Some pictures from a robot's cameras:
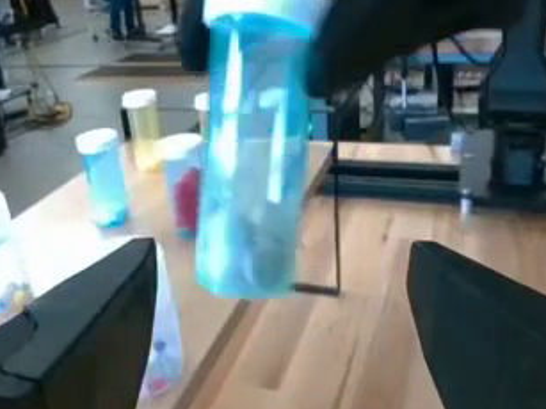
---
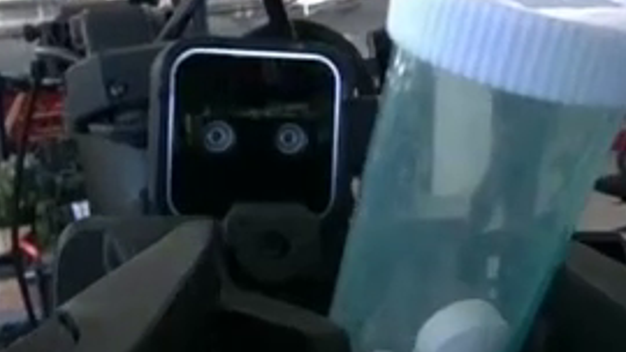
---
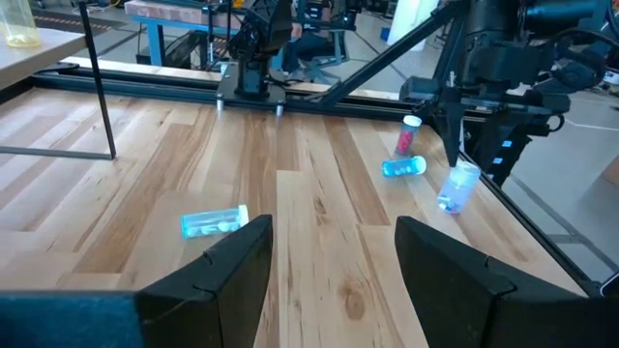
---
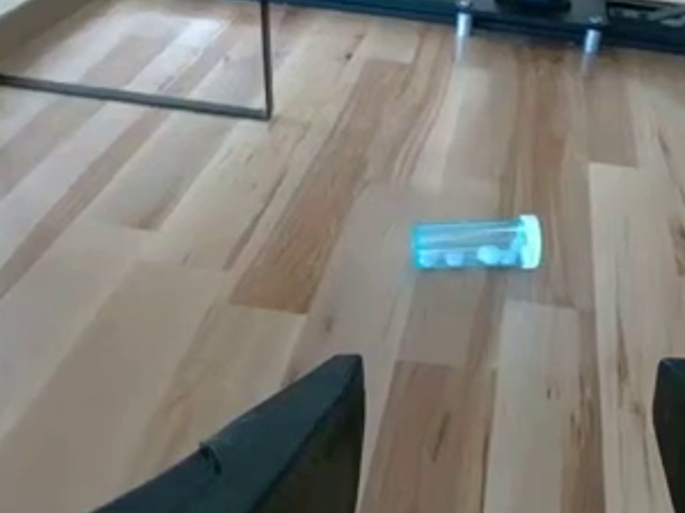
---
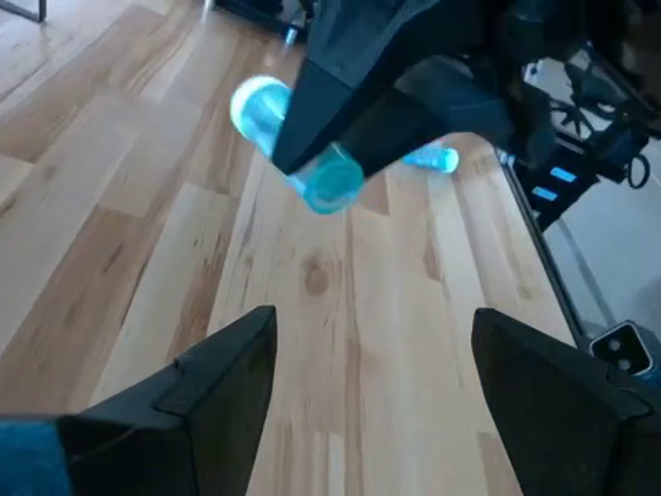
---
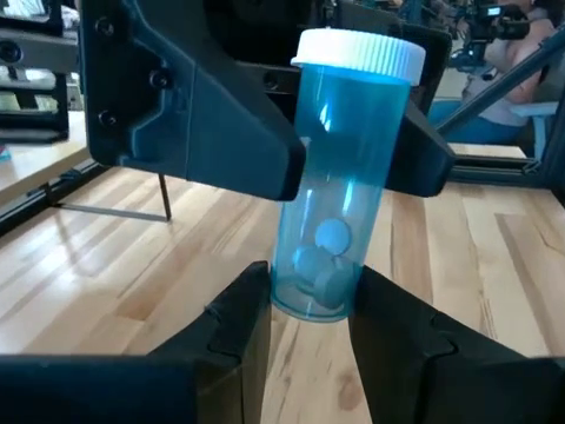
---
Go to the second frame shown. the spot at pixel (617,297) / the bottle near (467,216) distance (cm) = 2
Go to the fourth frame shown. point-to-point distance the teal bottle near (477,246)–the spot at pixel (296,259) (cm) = 9
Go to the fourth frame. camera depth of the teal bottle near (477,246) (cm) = 37
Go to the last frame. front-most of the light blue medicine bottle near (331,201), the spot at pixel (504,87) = light blue medicine bottle near (331,201)
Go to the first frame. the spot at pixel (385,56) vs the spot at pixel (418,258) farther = spot at pixel (385,56)
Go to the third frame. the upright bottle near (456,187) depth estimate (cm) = 38
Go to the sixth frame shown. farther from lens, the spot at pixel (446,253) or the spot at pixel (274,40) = spot at pixel (446,253)
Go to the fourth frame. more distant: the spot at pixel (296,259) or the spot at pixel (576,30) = spot at pixel (576,30)
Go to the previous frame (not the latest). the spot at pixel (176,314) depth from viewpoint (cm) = 26
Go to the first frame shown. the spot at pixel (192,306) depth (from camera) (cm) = 30
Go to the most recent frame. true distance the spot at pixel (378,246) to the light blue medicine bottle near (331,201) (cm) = 38
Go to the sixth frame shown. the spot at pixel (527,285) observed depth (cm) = 39
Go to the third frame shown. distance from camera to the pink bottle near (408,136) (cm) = 50
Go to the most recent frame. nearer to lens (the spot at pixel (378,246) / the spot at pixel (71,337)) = spot at pixel (71,337)
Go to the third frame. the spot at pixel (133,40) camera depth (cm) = 350
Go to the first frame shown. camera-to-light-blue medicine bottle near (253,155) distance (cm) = 12
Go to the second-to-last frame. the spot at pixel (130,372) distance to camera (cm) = 23
